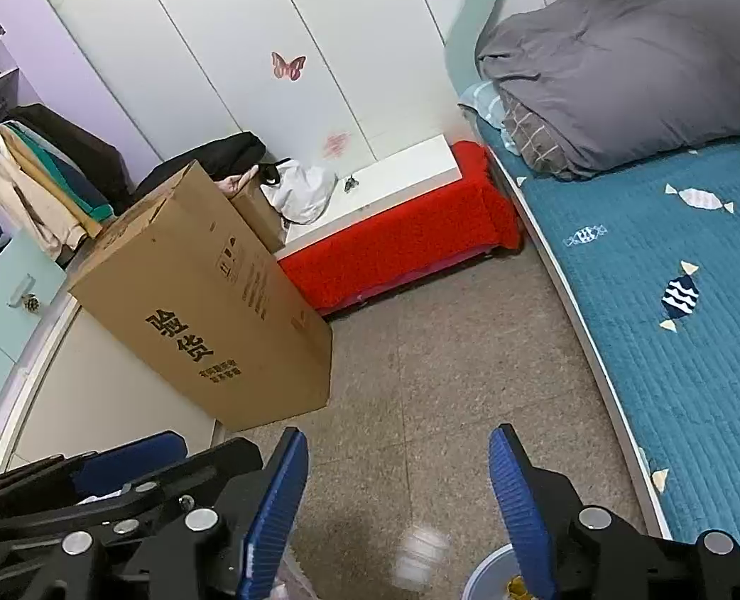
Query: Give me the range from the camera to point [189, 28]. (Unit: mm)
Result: I'd say 1231 mm.
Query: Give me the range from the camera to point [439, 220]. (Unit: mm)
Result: I'd say 1385 mm.
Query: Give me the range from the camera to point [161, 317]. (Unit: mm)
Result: I'd say 1156 mm.
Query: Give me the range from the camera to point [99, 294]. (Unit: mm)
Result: I'd say 1081 mm.
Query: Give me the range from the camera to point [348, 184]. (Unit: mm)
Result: I'd say 1584 mm.
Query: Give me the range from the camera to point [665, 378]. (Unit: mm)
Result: I'd say 542 mm.
